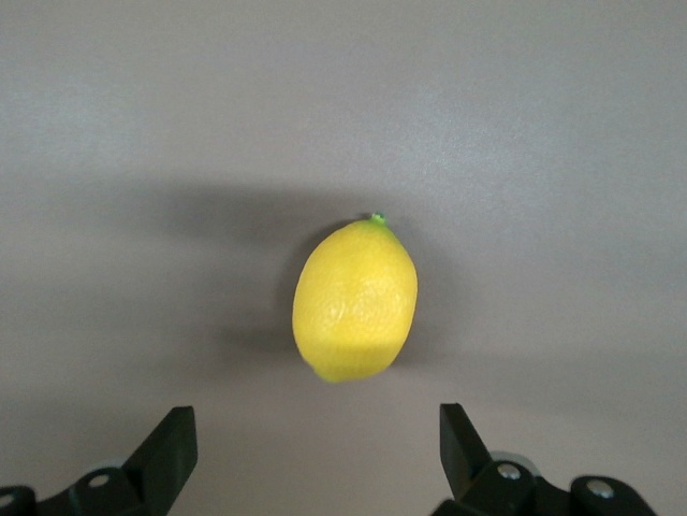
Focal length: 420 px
Estimate the distance between the camera and the lemon seen at (354, 301). Answer in a sentence. Answer: The camera sees the lemon seen at (354, 301) at a depth of 21.2 centimetres.
Estimate how far from the lens the spot at (463, 440) is. Answer in a sentence. Answer: In this image, the depth of the spot at (463, 440) is roughly 12.1 centimetres.
From the camera, how far is the spot at (448, 130)? Answer in a sentence. Answer: In camera coordinates, the spot at (448, 130) has a depth of 24.8 centimetres.
I'm wondering how far the spot at (188, 314) is from the lemon seen at (354, 301). Answer in a sentence. Answer: The 3D distance between the lemon seen at (354, 301) and the spot at (188, 314) comes to 12.8 centimetres.
In this picture, how far from the camera is the spot at (57, 47)? Answer in a sentence. Answer: The range from the camera to the spot at (57, 47) is 25.3 centimetres.
What distance is the spot at (505, 145) from the camera at? Answer in a sentence. Answer: The z-distance from the camera to the spot at (505, 145) is 24.7 centimetres.
